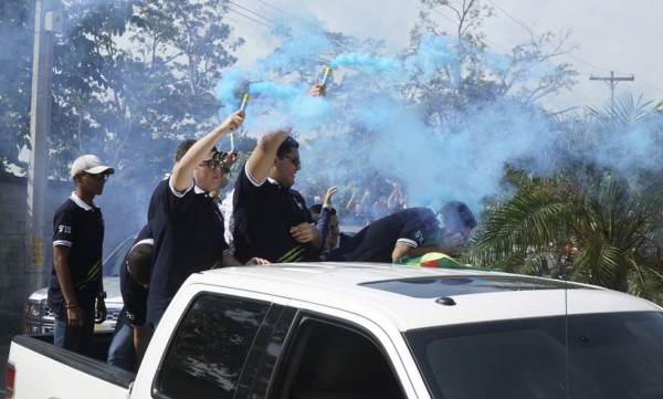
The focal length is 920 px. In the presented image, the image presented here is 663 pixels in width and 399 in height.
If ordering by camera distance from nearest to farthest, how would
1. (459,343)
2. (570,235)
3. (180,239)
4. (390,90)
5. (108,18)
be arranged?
(459,343) < (180,239) < (390,90) < (570,235) < (108,18)

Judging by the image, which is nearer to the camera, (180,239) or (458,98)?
(180,239)

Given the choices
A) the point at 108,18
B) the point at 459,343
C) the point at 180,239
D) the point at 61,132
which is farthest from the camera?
the point at 61,132

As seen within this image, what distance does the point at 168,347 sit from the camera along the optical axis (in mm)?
3688

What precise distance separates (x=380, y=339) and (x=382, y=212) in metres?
5.32

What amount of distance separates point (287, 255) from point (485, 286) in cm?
227

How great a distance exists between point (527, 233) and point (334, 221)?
170 centimetres

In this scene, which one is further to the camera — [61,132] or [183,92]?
[61,132]

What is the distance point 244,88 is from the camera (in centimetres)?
623

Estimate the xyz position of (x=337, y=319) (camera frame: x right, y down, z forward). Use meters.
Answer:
(0.02, 0.40, 3.05)

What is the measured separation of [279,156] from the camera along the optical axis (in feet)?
18.3

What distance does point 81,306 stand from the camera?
6.29 metres

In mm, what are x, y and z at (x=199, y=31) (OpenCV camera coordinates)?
(-1235, -1571, 8594)

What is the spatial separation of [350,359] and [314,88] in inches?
105

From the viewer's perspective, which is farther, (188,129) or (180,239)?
(188,129)

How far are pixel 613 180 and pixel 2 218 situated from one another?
9.71 metres

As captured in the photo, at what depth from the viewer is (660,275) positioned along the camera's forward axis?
24.6ft

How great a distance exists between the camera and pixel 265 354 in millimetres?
3221

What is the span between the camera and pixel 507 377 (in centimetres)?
287

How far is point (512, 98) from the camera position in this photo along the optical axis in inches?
262

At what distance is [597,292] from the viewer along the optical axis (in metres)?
3.53

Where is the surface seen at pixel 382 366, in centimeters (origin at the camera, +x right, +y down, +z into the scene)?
(18, 58, 318)

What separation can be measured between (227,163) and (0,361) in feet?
19.7
